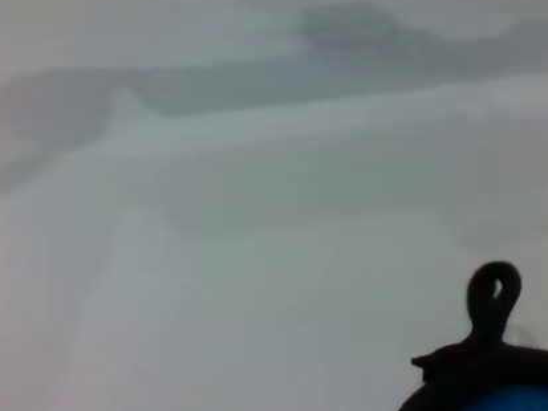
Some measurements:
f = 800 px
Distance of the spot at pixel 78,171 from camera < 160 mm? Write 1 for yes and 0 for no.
0
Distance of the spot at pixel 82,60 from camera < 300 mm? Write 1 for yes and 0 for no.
0
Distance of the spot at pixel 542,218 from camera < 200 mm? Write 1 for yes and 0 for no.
0
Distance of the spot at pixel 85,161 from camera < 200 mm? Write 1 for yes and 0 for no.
0
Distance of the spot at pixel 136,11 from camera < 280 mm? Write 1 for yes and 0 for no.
0
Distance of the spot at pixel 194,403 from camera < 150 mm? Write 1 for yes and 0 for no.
0
